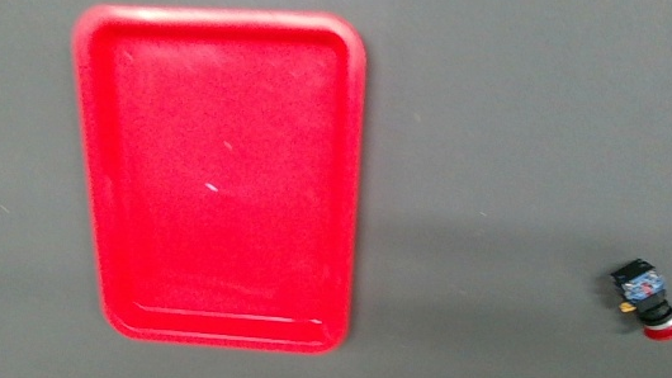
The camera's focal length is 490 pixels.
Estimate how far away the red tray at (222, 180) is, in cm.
48.7
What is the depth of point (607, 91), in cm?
44.6
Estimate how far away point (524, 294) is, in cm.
51.7
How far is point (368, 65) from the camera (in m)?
0.46
